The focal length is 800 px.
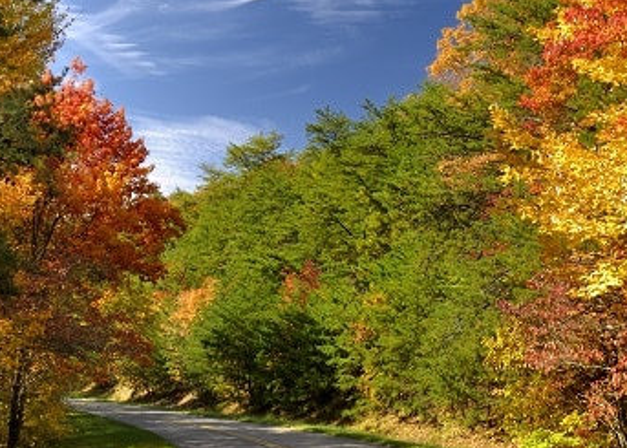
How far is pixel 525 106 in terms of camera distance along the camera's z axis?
20645 mm

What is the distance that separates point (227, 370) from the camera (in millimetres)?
51705

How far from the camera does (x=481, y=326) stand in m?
24.9

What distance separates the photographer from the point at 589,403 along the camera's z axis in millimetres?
20057

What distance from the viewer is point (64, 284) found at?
21.6 metres

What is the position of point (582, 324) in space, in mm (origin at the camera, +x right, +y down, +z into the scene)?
(6141, 2297, 17747)

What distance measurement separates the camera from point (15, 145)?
30.9ft

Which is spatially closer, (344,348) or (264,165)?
(344,348)

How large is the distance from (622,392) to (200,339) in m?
38.4

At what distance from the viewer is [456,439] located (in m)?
29.9

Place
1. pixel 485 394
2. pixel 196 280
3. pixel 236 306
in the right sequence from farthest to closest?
pixel 196 280
pixel 236 306
pixel 485 394

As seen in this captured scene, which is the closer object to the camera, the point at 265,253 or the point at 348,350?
the point at 348,350

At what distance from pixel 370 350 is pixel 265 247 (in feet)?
64.7

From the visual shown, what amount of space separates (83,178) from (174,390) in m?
41.4

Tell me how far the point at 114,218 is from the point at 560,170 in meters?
16.4

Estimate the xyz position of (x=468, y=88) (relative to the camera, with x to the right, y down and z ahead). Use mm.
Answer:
(5765, -5008, 28839)

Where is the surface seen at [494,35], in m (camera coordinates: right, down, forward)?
(5.49, -5.71, 23.49)

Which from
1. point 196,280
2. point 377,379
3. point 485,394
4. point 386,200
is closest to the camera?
point 485,394

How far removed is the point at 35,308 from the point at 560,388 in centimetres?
1378

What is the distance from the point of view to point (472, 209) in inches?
1055

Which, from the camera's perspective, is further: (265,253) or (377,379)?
(265,253)

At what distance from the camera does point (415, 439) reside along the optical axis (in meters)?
31.8

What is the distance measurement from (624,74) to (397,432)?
85.3ft
